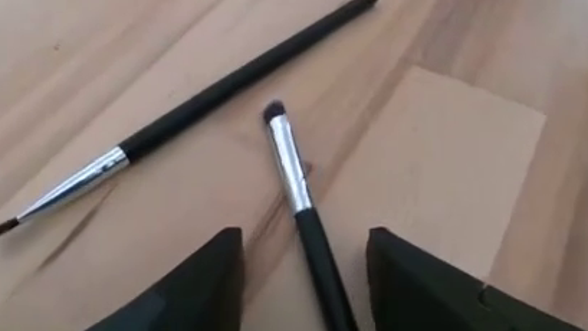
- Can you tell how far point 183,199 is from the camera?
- It's 12.1 cm away.
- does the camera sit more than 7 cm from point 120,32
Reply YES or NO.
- YES
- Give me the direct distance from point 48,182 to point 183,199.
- ~3.8 cm
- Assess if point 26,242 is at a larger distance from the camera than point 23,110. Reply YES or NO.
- NO
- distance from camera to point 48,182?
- Looks like 12.3 cm.
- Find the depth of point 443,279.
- Roughly 7.8 cm.
